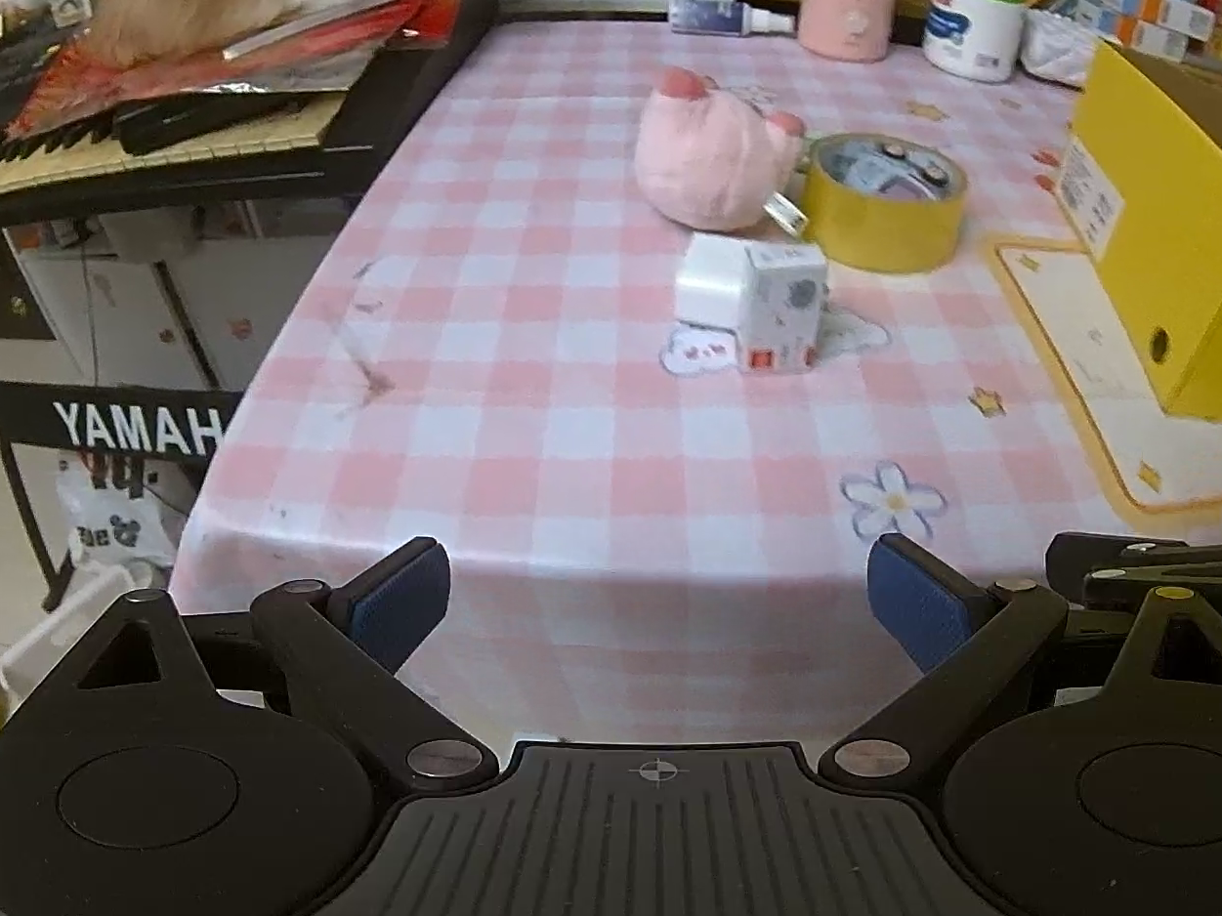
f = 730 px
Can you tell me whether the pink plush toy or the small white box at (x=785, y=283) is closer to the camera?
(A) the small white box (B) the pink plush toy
A
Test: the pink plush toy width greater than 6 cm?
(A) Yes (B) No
A
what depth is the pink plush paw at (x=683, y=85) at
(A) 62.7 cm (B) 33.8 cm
B
